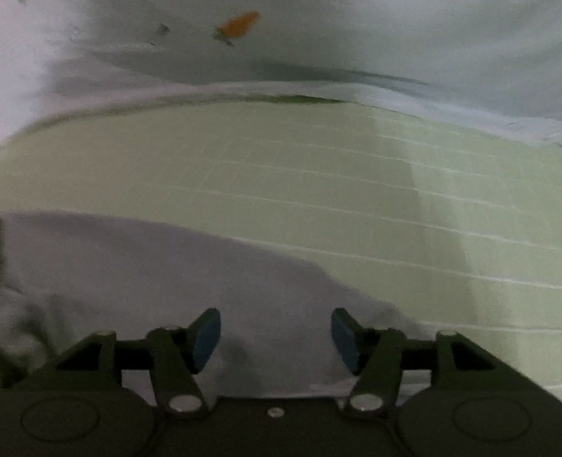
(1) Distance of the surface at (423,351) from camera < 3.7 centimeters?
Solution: no
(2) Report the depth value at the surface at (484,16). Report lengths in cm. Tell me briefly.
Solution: The surface at (484,16) sits 25.0 centimeters from the camera.
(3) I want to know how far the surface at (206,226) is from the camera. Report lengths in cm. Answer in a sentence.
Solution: The distance between the lens and the surface at (206,226) is 23.0 centimeters.
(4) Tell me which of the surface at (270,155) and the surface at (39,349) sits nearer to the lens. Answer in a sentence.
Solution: In this photo, of the surface at (270,155) and the surface at (39,349), the one closer to the camera is the surface at (39,349).
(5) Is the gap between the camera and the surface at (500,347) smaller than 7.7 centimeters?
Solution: no
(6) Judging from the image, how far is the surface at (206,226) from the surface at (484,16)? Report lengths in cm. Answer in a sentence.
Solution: The vector from the surface at (206,226) to the surface at (484,16) has a length of 40.4 centimeters.
